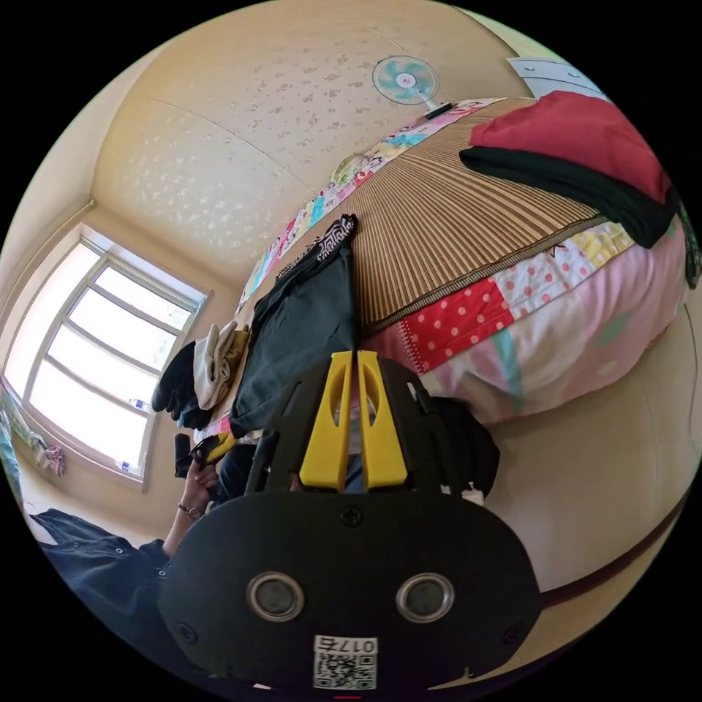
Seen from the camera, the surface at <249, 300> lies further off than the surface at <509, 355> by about 1.1 m.
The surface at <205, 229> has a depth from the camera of 1.5 m.
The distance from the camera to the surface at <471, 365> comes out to 0.2 m.
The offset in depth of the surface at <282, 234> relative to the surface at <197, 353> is 0.8 m.
